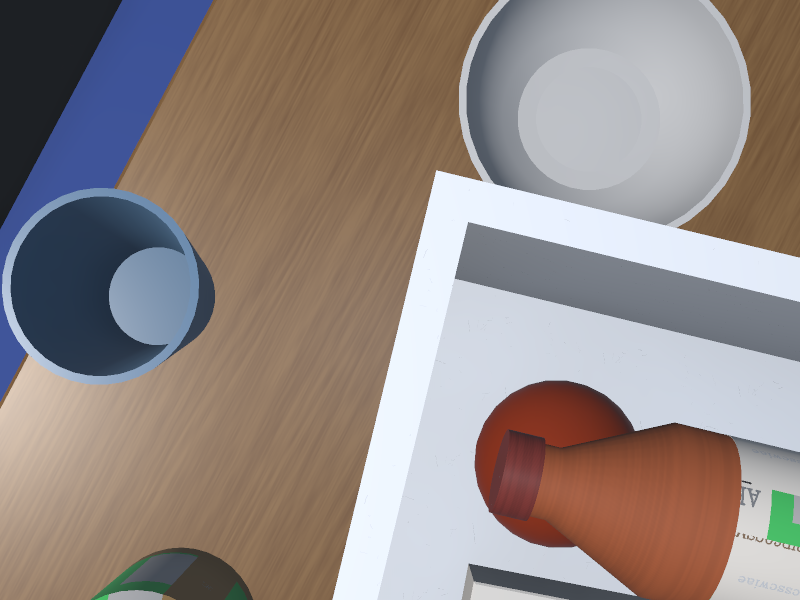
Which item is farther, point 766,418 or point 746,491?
point 766,418

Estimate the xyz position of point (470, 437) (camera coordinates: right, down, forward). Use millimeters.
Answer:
(30, 59, 480)

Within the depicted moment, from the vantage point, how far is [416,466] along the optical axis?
1.574ft

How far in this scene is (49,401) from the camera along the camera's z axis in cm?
48.4

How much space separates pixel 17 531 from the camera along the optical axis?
0.482 m

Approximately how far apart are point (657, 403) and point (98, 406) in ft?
0.797

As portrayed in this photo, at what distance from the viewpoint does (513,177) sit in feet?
1.544

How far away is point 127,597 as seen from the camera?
393mm

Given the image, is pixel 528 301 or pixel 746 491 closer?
pixel 746 491

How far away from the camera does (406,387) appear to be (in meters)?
0.264

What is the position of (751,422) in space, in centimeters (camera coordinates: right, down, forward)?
(15.2, 5.3, 48.0)

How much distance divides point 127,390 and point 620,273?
0.857ft

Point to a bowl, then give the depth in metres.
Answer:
(607, 103), 0.484 metres

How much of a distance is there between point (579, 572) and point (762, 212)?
0.577 feet

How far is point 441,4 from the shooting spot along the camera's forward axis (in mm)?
490

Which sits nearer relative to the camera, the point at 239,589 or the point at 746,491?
the point at 746,491

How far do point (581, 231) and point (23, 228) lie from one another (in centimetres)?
21.6

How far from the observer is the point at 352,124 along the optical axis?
48.8 centimetres
